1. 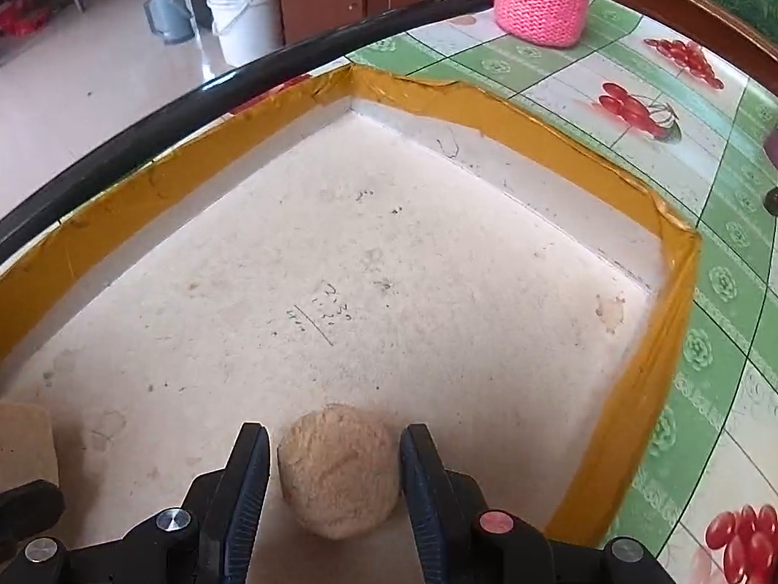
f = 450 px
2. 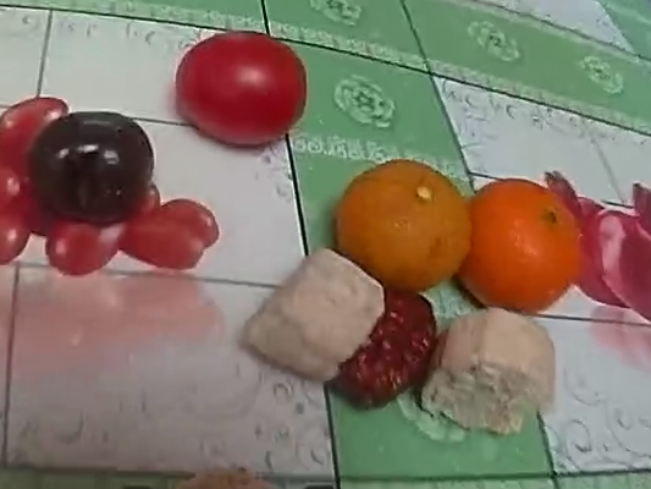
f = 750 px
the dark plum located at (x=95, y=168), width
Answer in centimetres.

2.8

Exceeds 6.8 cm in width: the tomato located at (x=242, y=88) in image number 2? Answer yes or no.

no

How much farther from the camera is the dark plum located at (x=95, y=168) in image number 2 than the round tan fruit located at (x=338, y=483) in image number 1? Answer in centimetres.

5.5

